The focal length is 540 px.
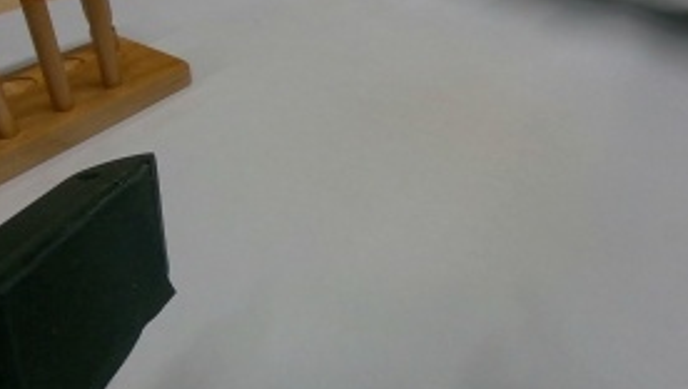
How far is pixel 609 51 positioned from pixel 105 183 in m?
0.404

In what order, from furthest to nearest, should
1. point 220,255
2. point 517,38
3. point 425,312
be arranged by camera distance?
point 517,38
point 220,255
point 425,312

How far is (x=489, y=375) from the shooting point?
0.609 feet

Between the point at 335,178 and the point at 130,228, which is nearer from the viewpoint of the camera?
the point at 130,228

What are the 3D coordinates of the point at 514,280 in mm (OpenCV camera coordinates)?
(69, 35, 218)

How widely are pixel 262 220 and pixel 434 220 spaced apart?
7.7 centimetres

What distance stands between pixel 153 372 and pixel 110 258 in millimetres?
122

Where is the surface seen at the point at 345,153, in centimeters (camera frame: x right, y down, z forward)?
(0.1, -2.2, 28.4)

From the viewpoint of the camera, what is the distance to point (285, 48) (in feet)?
1.239

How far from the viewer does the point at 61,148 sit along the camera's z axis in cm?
27.6

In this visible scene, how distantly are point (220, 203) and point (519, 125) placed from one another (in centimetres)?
17.3

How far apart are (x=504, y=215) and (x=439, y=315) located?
2.66 inches

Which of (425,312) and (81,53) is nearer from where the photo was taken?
(425,312)

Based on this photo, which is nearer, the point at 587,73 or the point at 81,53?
the point at 81,53

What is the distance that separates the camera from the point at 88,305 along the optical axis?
7.5 cm

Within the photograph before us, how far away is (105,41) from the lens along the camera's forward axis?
0.281 metres

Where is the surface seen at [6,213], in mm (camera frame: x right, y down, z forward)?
(-145, 8, 243)

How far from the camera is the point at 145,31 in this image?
393mm

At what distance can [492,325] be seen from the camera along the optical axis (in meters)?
0.201

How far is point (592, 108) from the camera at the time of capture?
326 millimetres

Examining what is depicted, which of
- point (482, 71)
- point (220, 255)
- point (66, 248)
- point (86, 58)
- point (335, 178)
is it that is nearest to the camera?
point (66, 248)

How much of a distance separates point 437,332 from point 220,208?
0.367 ft

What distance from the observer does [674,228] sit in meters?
0.241
